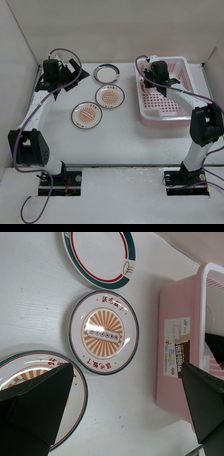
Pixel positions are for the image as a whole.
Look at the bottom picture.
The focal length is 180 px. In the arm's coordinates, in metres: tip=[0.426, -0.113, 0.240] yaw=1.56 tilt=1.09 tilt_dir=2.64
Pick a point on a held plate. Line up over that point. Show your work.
Held plate: pixel (219, 313)
Going straight down, the gripper lands at: (44, 357)
Gap right in the picture ≈ 0.329 m
Gap up in the picture ≈ 0.094 m
Picture right, in the arm's axes = (cos(yaw), sin(yaw)) = (cos(1.56), sin(1.56)) = (0.011, 1.000)
Picture up, in the arm's axes = (-sin(yaw), cos(yaw)) = (-1.000, 0.011)
Move = gap right × picture right + gap up × picture up = 0.329 × (0.011, 1.000) + 0.094 × (-1.000, 0.011) = (-0.090, 0.330) m
Target = tip + move = (0.426, -0.113) + (-0.090, 0.330) = (0.336, 0.217) m
Length of the move = √((-0.090)² + 0.330²) = 0.342 m
Lined up before the move (within 0.02 m)? 0.342 ≥ 0.02, so no
